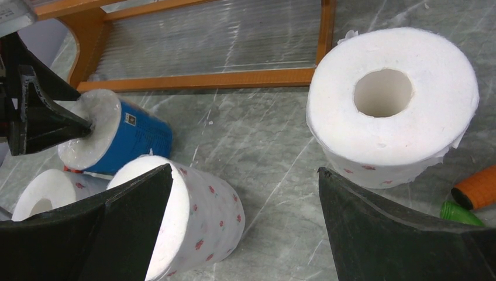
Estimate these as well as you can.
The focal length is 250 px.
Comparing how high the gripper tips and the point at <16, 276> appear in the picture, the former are higher.
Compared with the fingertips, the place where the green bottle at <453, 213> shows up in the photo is lower.
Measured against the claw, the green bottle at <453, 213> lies right.
